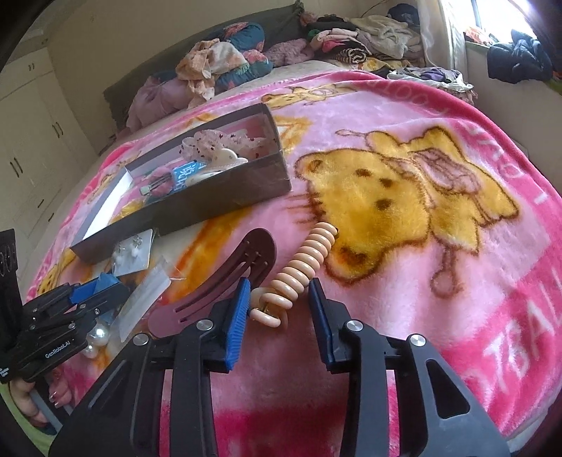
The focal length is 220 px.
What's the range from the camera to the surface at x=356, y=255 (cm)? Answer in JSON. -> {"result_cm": 12.9}
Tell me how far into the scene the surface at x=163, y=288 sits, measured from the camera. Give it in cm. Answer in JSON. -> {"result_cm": 13.9}
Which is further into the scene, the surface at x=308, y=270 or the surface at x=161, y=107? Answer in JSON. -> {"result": "surface at x=161, y=107"}
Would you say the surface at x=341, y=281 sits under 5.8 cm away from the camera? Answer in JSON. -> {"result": false}
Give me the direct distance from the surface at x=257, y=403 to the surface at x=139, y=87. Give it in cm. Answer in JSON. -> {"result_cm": 242.1}
